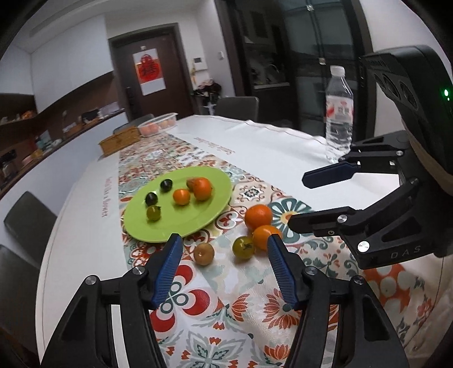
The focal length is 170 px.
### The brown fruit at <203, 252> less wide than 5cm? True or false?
True.

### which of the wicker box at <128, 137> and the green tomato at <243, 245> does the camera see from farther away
The wicker box.

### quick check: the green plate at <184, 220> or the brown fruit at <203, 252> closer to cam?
The brown fruit.

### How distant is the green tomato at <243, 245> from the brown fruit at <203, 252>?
4.8cm.

